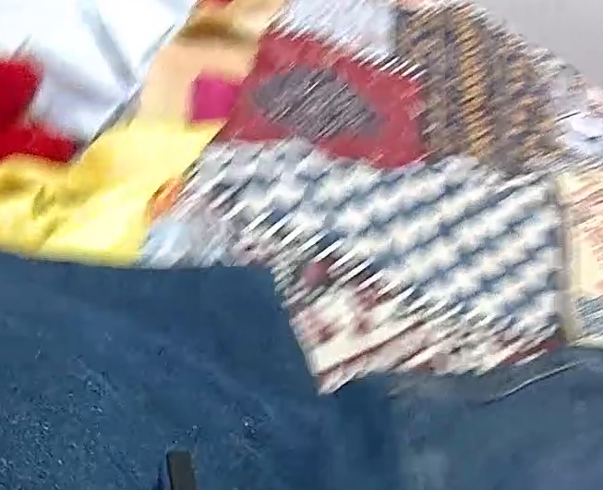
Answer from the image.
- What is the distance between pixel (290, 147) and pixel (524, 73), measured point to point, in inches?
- About 15.0 in
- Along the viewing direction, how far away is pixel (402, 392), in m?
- About 0.253 m
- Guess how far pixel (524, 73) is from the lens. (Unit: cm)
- About 58.9 cm
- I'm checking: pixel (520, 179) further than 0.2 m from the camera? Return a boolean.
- True
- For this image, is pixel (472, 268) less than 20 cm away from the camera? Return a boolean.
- False
